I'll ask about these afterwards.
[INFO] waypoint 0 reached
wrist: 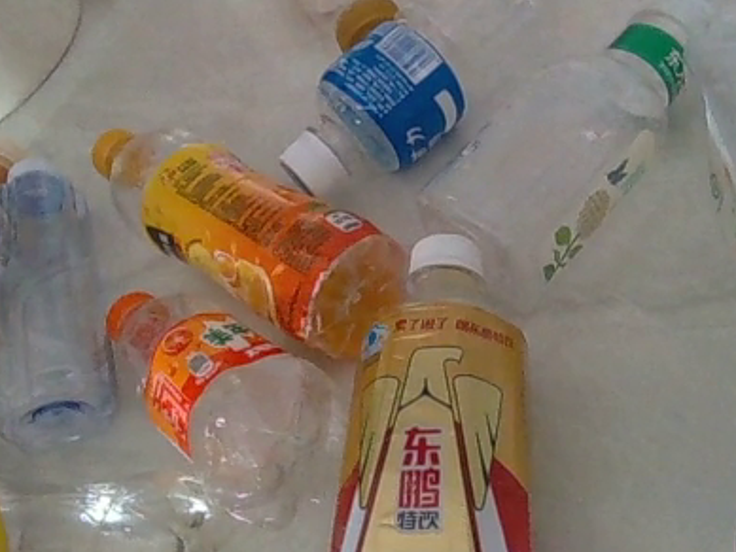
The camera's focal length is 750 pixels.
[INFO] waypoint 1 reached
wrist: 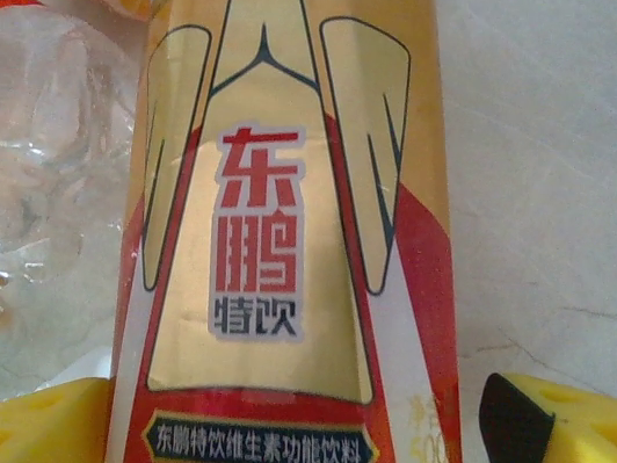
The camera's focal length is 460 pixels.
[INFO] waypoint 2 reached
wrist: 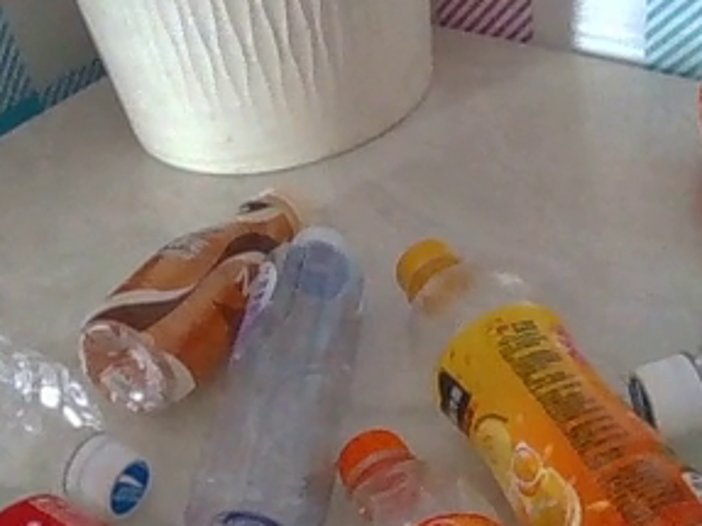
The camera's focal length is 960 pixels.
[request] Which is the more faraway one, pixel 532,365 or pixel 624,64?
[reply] pixel 624,64
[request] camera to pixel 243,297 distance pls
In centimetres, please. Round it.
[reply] 46
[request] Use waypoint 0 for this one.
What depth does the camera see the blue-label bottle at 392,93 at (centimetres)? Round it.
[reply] 35
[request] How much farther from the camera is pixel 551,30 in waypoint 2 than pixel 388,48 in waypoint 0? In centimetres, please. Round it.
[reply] 33
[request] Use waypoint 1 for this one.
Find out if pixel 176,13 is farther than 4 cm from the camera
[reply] yes
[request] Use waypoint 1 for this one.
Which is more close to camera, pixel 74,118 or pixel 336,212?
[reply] pixel 336,212
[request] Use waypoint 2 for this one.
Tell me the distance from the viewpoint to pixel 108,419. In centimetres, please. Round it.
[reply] 47
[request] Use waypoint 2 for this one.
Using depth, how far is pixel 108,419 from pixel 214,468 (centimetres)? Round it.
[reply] 12
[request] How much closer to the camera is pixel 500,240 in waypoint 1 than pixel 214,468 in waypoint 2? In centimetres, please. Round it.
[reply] 24
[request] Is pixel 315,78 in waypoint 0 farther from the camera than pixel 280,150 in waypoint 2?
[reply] no
